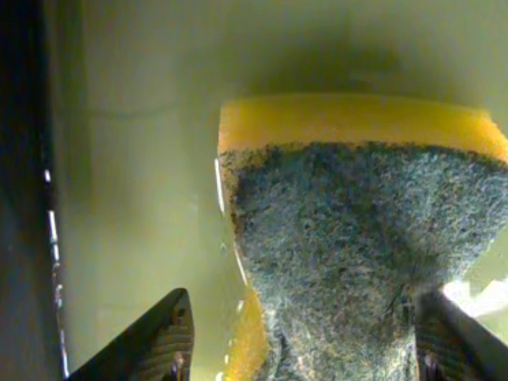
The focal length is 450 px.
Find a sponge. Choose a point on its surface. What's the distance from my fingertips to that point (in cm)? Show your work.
Where the fingertips would meet: pixel (302, 310), depth ≈ 9.5 cm
Sponge: pixel (370, 179), depth ≈ 7.4 cm
Forward = object depth - fingertip depth = 7.4 - 9.5 = -2.1 cm
Right of the fingertips ≈ 1.2 cm
Down from the fingertips ≈ -2.9 cm
Distance = √(forward² + right² + down²) = √((-2.1)² + 1.2² + (-2.9)²) = 3.8 cm
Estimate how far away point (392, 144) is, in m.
0.073
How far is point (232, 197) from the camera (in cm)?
7.6
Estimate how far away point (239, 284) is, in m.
0.115
